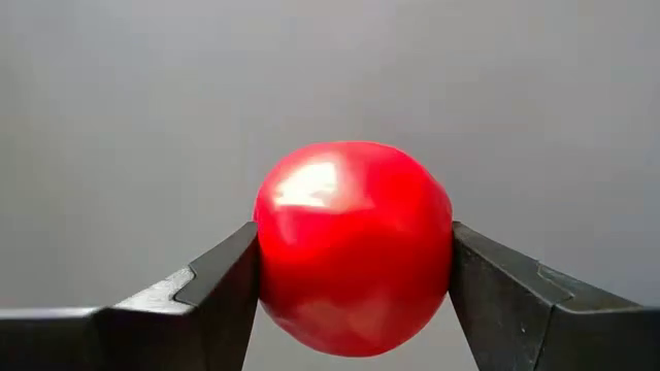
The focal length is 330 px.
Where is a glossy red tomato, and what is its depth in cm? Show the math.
Position in the image: (354, 206)
Opposite edges: (261, 248), (450, 248)
Size in the image = 450 - 261 = 189 px
True size: about 5.1 cm
Depth = focal length * true size / size in the image = 330 * 5.1 / 189 = 8.9 cm
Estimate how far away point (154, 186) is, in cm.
26.6
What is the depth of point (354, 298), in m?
0.083
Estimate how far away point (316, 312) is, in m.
0.086
